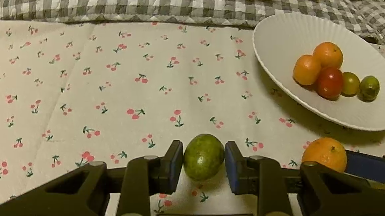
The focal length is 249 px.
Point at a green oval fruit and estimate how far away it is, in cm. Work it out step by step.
Position in the image: (203, 157)
Opposite edges: (204, 133), (204, 181)
Size in pixels = 181 - 133 = 48 px
True size ≈ 3.1 cm
Distance from the camera = focal length · true size / size in pixels = 249 · 3.1 / 48 = 16.1 cm
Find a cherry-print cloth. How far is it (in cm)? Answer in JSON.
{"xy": [107, 81], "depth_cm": 25.5}
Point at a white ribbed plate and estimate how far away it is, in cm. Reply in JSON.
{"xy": [284, 31], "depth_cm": 31.8}
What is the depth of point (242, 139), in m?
0.222
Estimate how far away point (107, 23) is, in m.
0.326
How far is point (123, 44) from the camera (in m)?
0.304
